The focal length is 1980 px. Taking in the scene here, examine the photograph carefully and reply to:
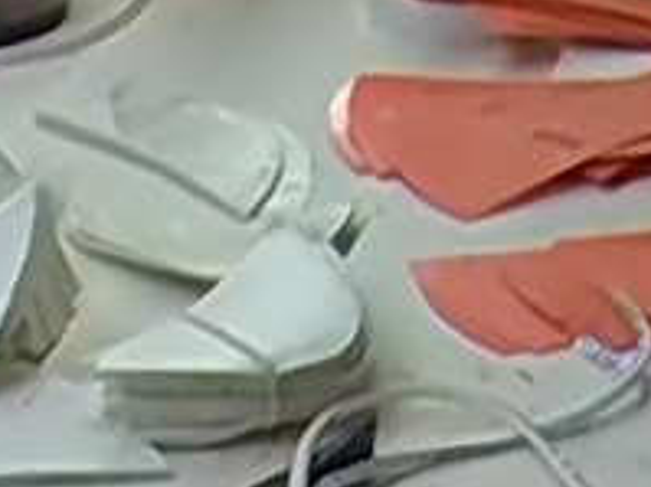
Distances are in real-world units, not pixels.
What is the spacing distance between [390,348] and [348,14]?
34.4cm

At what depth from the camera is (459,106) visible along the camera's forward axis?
94.5cm

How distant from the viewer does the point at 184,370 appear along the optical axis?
715mm

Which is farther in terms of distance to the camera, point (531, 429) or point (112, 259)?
point (112, 259)

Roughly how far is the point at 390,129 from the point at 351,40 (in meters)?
0.153

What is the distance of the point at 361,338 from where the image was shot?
2.445 feet

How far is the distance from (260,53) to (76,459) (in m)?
0.455

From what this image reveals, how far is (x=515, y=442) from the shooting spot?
28.70 inches

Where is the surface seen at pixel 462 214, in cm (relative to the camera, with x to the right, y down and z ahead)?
(6.1, -1.3, 89.8)

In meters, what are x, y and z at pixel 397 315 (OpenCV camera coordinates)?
(0.028, 0.028, 0.796)

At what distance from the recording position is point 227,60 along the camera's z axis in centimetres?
113.2

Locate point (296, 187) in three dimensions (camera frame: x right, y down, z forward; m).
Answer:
(-0.013, -0.025, 0.909)

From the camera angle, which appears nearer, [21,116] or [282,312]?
[282,312]

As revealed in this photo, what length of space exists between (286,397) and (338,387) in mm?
21

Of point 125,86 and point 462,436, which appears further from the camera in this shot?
point 125,86

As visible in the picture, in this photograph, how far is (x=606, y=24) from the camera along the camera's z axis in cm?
103.1

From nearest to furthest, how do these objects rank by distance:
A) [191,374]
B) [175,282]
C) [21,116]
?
[191,374] → [175,282] → [21,116]

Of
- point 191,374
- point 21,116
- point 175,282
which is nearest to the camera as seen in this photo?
point 191,374

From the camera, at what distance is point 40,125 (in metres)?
0.939

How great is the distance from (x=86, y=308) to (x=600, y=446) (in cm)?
21.7

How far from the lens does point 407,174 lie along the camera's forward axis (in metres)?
0.911

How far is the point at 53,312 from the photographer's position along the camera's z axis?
2.556ft

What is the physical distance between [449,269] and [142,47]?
25.0cm
